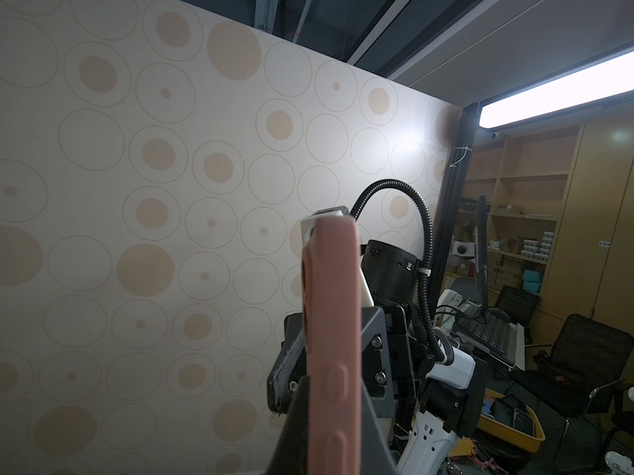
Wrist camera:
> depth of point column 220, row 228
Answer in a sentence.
It's 23.5 inches away.
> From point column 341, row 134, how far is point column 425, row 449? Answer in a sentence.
They're about 23.8 inches apart.
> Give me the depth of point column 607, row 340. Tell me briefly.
Roughly 76.4 inches.
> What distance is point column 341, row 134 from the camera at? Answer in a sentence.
The depth is 24.8 inches.
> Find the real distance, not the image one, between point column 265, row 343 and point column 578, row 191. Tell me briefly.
Looks like 142.4 inches.
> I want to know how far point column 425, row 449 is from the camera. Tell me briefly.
About 17.2 inches.
